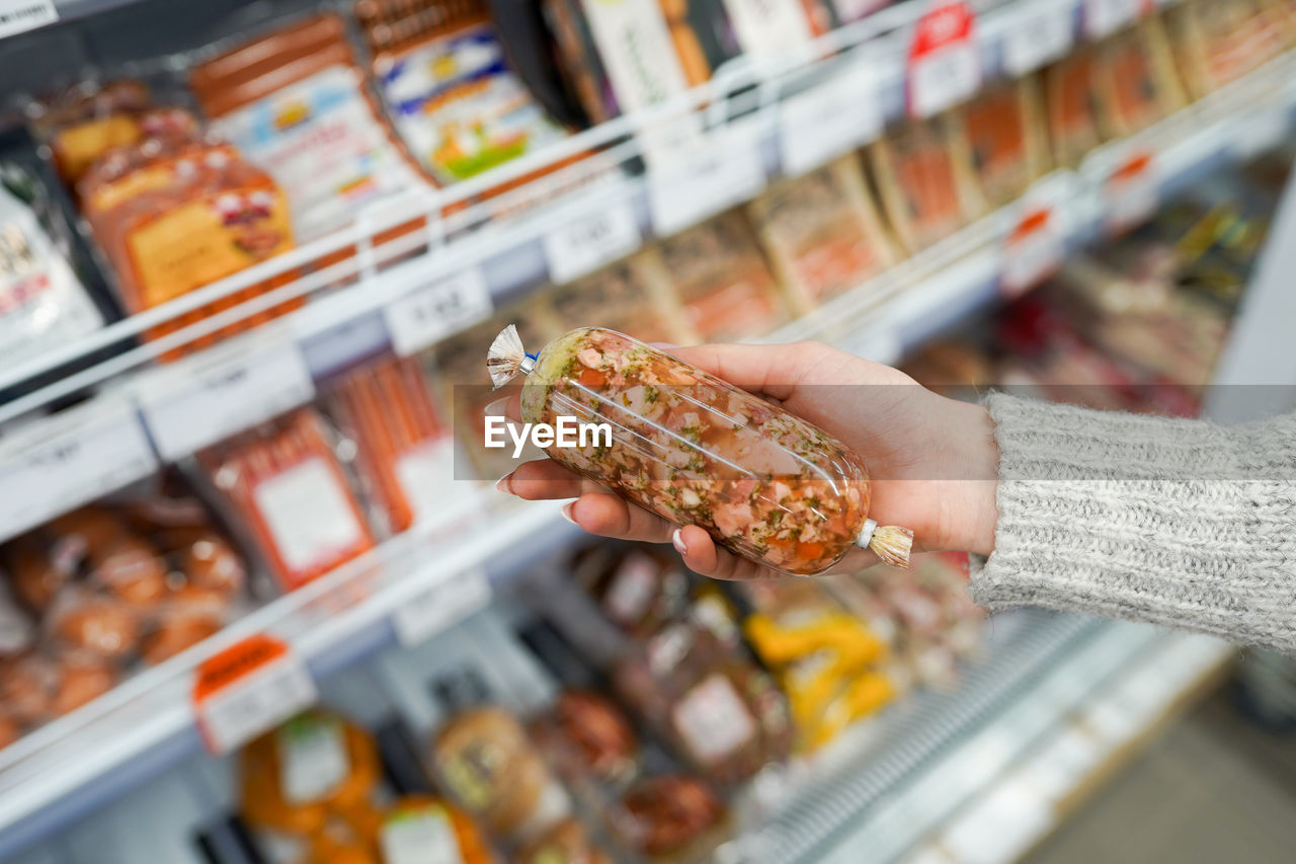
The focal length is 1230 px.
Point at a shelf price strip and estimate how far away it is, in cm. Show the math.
Position in the image: (222, 392)
Opposite edges: (146, 421), (305, 360)
Span in the image = sqrt((305 - 146)^2 + (421 - 360)^2) = 170 px
Real span: about 8.3 cm
Depth = focal length * real span / span in the image = 1230 * 8.3 / 170 = 60.1 cm
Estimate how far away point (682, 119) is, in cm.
72.5
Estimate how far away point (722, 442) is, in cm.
54.9
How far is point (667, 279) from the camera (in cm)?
87.4
